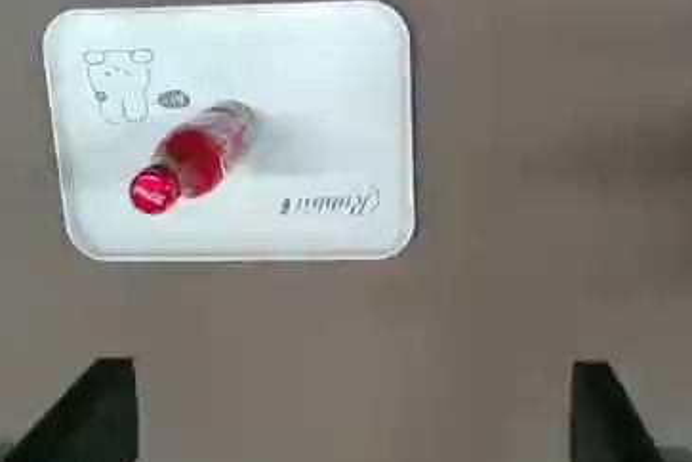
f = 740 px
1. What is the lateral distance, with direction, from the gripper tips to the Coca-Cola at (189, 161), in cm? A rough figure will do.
14 cm to the left to line up with the Coca-Cola at (189, 161).
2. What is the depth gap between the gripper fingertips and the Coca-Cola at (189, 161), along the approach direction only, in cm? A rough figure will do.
Something like 34 cm.
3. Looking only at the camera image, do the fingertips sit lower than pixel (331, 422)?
No.
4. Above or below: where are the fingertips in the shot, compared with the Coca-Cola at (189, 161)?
In the shot, the fingertips are below the Coca-Cola at (189, 161).
